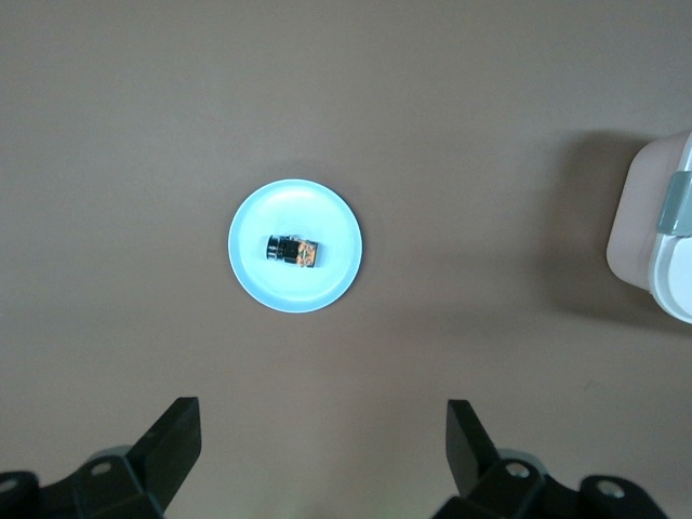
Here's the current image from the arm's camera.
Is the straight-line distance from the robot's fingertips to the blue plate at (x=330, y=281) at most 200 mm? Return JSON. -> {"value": false}
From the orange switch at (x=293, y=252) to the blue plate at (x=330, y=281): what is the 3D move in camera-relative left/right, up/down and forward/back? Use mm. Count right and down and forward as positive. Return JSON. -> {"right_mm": 48, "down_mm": 41, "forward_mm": 31}
